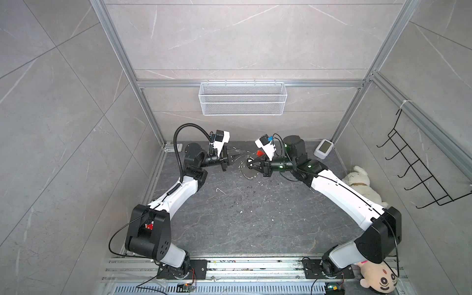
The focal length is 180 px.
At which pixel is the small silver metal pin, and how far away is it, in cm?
(217, 188), 100.2 cm
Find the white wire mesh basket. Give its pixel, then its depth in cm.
(214, 100), 96.3 cm
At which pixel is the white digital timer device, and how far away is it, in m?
(322, 151), 1.124 m
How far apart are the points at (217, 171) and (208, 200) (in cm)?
19.5
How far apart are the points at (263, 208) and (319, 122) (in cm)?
67.2
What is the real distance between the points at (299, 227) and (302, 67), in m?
0.788
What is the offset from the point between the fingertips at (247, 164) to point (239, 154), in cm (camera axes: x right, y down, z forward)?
-3.3, -3.7, -2.5
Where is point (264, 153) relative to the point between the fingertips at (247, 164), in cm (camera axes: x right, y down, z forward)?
6.0, -4.4, -7.2
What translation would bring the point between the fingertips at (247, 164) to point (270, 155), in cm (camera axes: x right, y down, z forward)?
8.0, -3.4, -6.9
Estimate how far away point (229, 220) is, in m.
0.892
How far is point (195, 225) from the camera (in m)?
0.874
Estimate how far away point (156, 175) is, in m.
1.083
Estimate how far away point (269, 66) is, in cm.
88.9
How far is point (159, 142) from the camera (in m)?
1.243
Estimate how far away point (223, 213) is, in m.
0.912
